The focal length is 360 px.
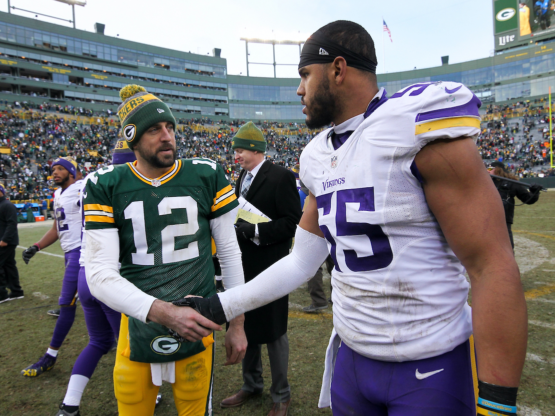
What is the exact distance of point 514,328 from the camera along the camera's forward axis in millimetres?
999

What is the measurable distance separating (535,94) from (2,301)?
69067 millimetres

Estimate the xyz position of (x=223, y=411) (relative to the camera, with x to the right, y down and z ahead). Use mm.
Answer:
(-463, 1725, 3018)

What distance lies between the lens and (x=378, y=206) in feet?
4.10

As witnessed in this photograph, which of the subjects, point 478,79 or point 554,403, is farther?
point 478,79

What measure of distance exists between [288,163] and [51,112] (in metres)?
31.1

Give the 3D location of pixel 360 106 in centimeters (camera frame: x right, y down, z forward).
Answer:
(35, -43, 150)

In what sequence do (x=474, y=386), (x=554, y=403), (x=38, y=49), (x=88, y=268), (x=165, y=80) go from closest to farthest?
(x=474, y=386), (x=88, y=268), (x=554, y=403), (x=38, y=49), (x=165, y=80)

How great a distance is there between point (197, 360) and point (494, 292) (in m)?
1.59

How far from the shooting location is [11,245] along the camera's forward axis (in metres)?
6.93

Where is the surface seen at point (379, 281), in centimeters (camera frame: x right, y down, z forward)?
(37, 26, 128)

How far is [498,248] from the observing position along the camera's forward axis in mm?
1063

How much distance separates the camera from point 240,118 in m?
66.1

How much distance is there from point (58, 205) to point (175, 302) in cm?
365

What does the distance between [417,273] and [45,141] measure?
4363cm

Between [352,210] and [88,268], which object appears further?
[88,268]

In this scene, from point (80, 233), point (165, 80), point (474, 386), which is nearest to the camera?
point (474, 386)

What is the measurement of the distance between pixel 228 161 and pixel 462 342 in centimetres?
4644

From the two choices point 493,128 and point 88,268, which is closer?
point 88,268

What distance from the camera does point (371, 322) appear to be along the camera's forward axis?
4.32 ft

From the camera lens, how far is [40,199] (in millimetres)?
26247

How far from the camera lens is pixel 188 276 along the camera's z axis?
6.73ft

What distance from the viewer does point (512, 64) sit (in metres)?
57.4
